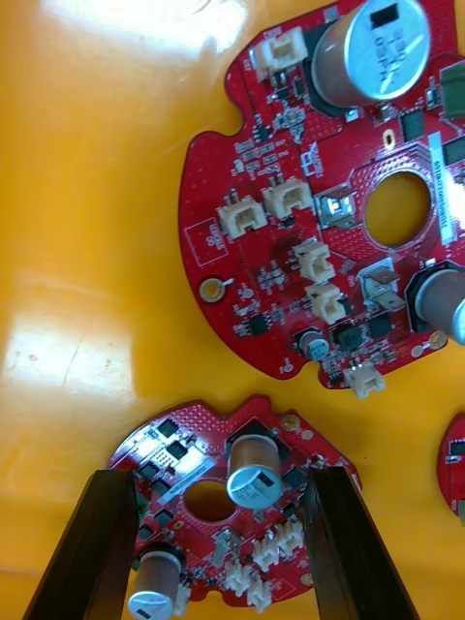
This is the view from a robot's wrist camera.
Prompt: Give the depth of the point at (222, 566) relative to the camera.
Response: 14.0 cm

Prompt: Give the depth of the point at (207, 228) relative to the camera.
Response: 8.5 cm

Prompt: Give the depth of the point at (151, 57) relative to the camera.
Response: 8.5 cm

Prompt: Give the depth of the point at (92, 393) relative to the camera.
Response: 12.1 cm

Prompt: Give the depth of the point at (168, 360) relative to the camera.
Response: 11.7 cm

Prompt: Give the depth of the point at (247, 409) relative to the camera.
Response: 12.1 cm

